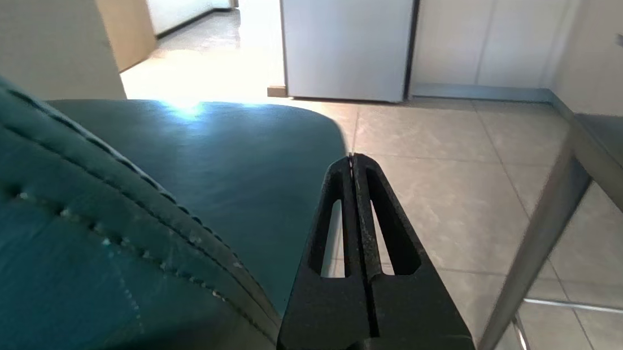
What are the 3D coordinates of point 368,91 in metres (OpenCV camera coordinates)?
(0.302, -0.442, 1.914)

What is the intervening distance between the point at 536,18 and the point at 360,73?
33.70 inches

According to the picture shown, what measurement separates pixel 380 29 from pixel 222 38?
5.605ft

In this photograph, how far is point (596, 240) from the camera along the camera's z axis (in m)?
1.09

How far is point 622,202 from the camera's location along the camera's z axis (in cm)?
40.2

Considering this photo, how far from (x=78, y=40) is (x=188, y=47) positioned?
2.29 meters

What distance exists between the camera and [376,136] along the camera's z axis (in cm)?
166.2

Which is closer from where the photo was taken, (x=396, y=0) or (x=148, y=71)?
(x=396, y=0)

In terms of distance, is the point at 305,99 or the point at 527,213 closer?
the point at 527,213

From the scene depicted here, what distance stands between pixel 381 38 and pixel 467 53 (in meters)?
0.46

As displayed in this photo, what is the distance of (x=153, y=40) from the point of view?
2.74 m

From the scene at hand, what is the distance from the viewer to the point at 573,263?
1014 millimetres

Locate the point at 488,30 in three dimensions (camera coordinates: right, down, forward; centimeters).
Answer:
(86.6, -70.5, 173.8)

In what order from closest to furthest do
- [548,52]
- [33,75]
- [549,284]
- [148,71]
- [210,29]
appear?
[33,75] < [549,284] < [548,52] < [148,71] < [210,29]

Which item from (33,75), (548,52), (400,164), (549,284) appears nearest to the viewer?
(33,75)

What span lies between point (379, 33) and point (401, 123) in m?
0.45

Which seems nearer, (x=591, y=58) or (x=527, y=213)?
(x=527, y=213)

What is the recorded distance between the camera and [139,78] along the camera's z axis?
2.31 metres

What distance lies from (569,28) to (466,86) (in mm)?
507

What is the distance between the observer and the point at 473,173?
4.590ft

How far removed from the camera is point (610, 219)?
45.90 inches

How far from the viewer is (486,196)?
4.209 feet

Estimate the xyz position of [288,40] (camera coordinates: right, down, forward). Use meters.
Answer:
(-0.117, -0.682, 1.840)
